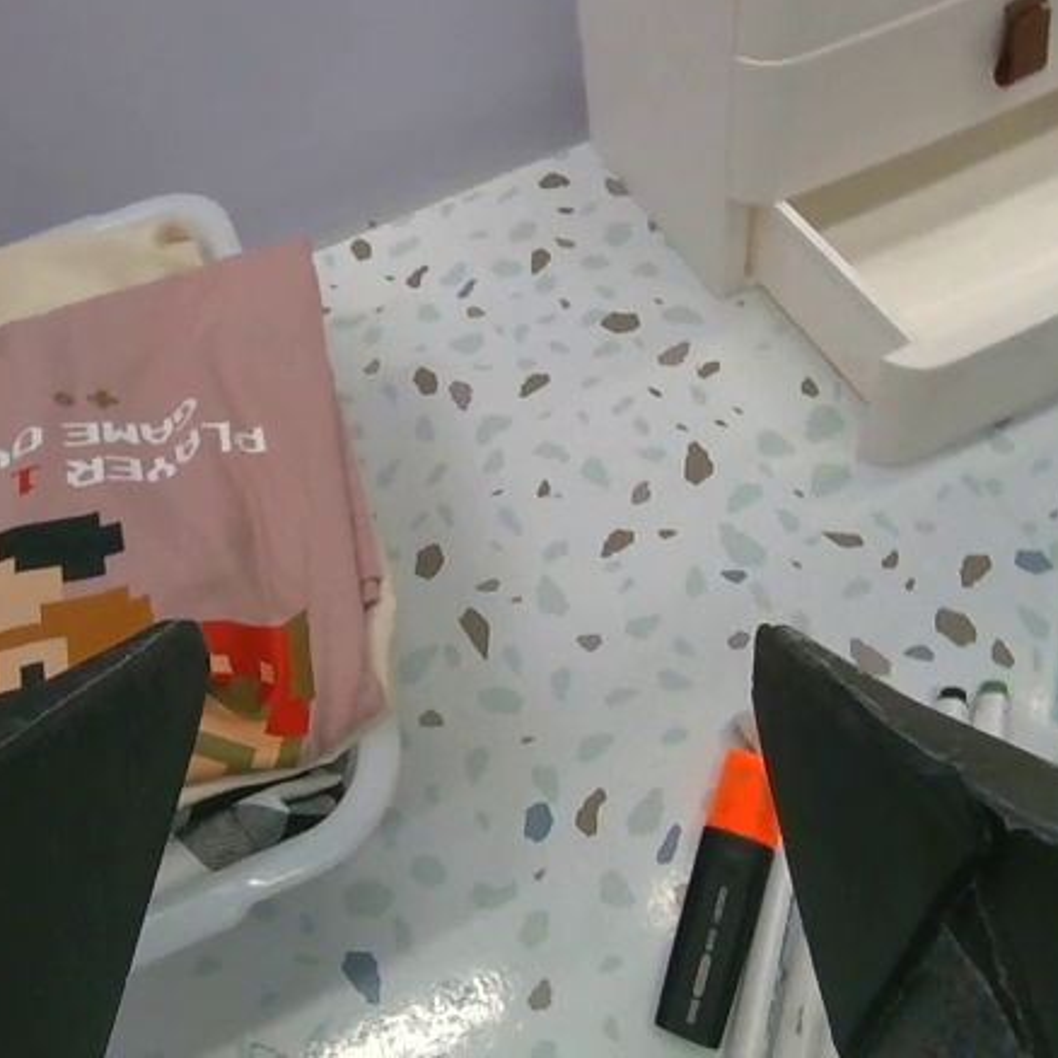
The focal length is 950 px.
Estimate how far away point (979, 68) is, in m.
0.430
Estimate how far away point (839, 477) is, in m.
0.454
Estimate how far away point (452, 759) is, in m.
0.405
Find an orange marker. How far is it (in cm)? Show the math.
Location: (740, 839)
Edges: (688, 888), (758, 907)
Size in pixels = √((758 - 688)² + (907 - 888)²) = 73 px
Real size ≈ 2.6 cm
Depth = focal length · real size / size in pixels = 950 · 2.6 / 73 = 33.8 cm
